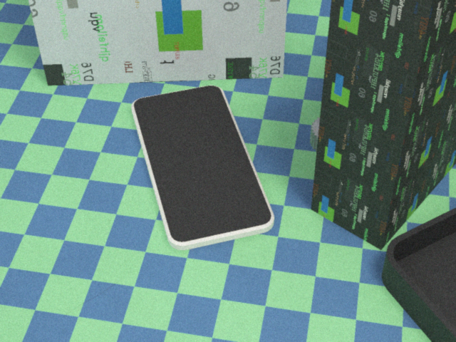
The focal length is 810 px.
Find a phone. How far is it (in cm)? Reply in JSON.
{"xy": [200, 168], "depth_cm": 60.6}
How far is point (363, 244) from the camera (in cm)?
56.5
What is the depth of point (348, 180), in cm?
53.9
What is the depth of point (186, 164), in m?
0.609
